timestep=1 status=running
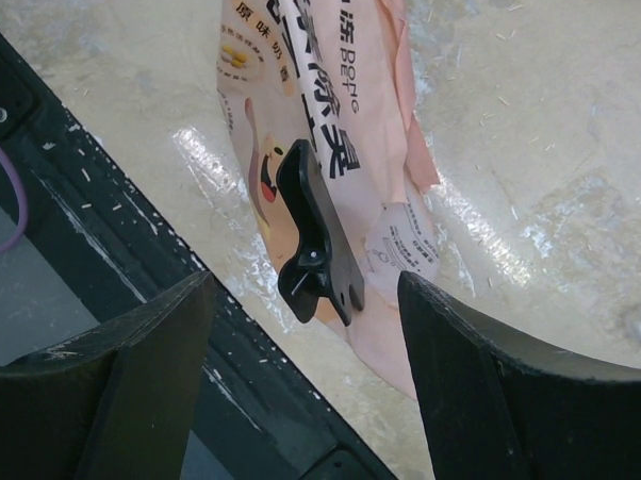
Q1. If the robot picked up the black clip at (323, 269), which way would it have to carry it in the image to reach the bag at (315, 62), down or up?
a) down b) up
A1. b

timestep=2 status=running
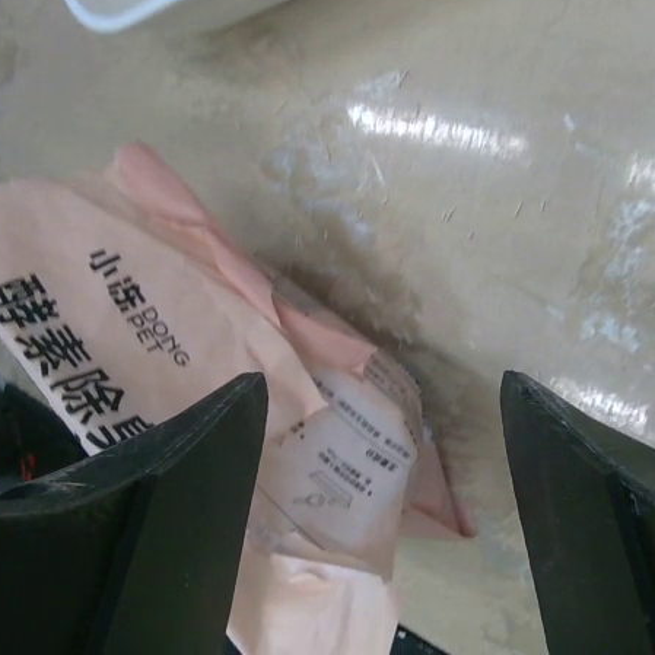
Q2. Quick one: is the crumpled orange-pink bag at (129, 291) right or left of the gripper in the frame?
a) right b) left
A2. b

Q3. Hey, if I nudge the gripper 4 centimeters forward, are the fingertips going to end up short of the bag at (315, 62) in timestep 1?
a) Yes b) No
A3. a

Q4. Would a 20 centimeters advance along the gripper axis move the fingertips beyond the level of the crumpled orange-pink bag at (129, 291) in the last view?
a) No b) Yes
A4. b

